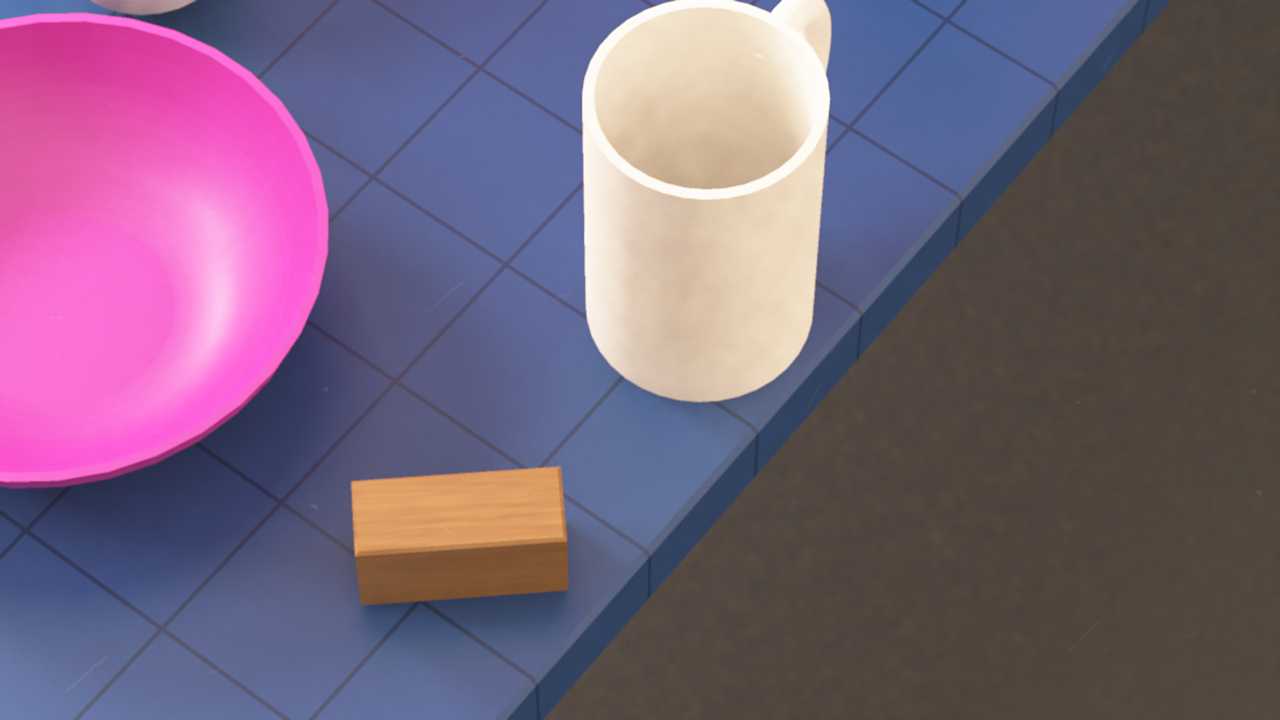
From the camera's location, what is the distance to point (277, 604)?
1.111 metres

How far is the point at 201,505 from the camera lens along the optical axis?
3.702 feet

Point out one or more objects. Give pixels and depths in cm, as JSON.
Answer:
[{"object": "mug", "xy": [695, 253], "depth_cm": 107.9}]

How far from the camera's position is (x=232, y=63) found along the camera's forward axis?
1.159 m

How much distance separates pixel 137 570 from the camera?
3.664 ft

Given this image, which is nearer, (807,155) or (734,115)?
(807,155)

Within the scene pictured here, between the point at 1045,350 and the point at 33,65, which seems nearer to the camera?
the point at 33,65

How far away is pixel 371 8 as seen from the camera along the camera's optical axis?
122.6 cm

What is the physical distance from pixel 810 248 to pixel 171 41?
0.691 ft

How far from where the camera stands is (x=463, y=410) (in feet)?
3.760

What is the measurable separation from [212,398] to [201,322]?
1.43 inches

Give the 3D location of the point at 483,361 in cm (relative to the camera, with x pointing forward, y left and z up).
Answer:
(115.5, 4.8, 0.0)

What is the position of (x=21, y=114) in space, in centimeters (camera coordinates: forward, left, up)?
(118.0, 19.2, 7.6)

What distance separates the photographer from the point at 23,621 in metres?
1.108

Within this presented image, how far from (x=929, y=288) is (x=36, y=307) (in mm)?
816

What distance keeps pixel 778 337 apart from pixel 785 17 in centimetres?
9.7

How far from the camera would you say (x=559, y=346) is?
115.8cm

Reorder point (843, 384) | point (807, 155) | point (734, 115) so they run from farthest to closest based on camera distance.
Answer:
1. point (843, 384)
2. point (734, 115)
3. point (807, 155)
